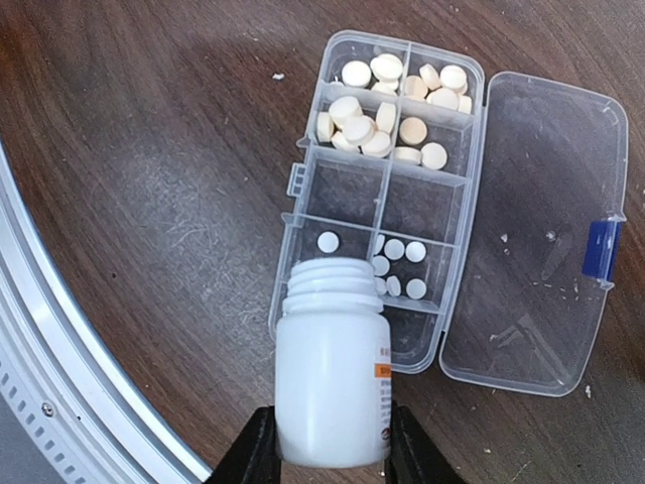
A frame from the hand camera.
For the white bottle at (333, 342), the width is one inch.
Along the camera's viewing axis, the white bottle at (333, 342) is three inches out.
